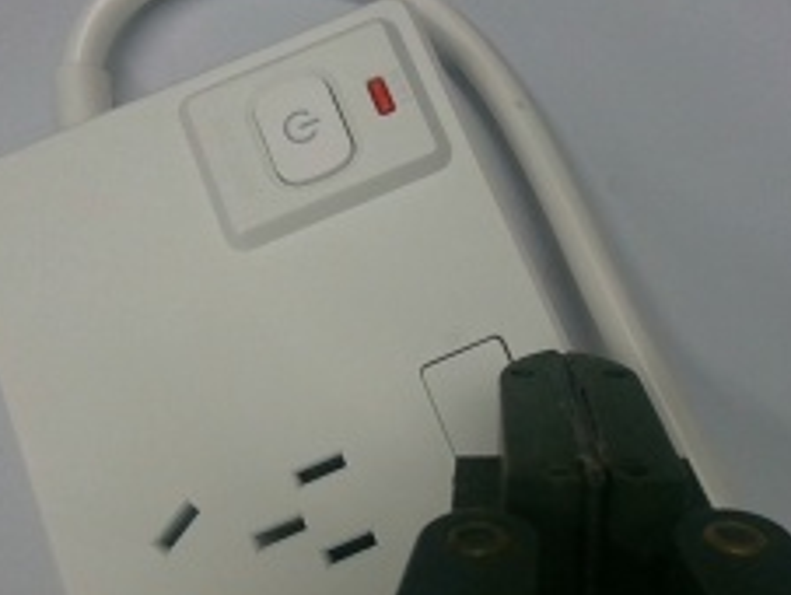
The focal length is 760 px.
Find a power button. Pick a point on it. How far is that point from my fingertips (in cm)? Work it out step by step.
Where the fingertips would meet: pixel (552, 418), depth ≈ 11.2 cm
Power button: pixel (299, 120), depth ≈ 12.2 cm
Ahead = object depth - fingertip depth = 12.2 - 11.2 = 1.0 cm
Right of the fingertips ≈ -4.0 cm
Down from the fingertips ≈ -4.7 cm
Distance = √(ahead² + right² + down²) = √(1.0² + (-4.0)² + (-4.7)²) = 6.3 cm
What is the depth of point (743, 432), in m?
0.137
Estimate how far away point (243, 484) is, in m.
0.115
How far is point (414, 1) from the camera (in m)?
0.153
